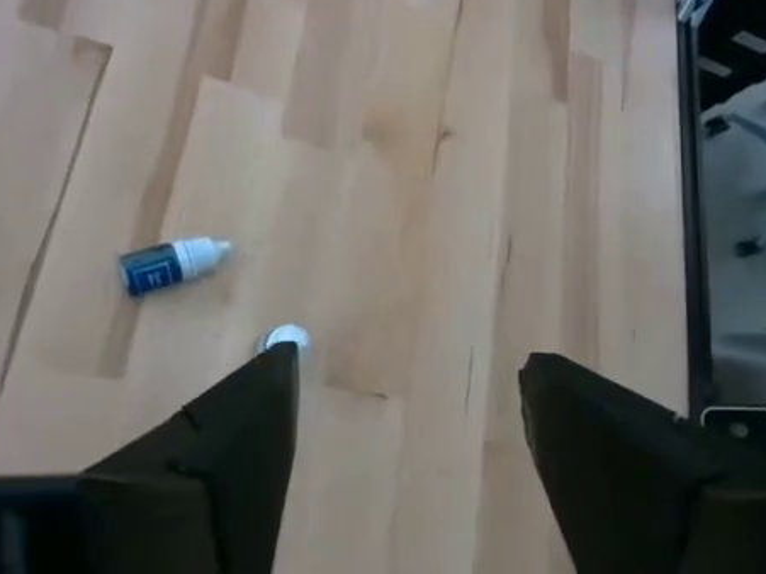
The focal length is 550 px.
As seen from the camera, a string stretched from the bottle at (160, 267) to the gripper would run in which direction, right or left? Right.
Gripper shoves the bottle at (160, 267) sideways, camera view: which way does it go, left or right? Left.
